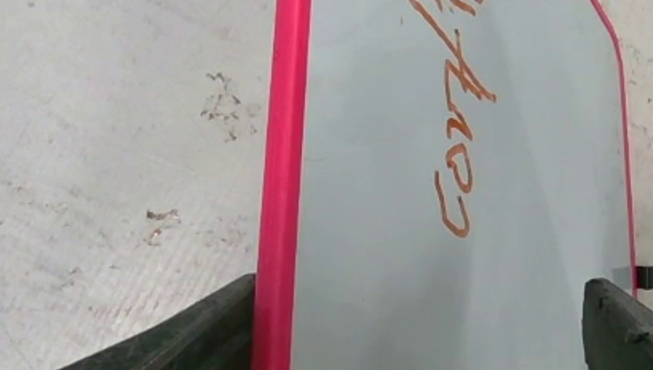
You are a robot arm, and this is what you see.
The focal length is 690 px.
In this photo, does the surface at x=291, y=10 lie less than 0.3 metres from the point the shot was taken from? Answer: Yes.
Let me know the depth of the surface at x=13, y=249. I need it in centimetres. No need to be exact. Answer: 35
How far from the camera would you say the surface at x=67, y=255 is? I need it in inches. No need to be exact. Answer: 14
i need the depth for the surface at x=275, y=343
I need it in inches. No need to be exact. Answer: 5
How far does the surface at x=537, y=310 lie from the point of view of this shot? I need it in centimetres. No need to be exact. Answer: 24
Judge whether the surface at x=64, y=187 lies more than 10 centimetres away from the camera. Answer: Yes.
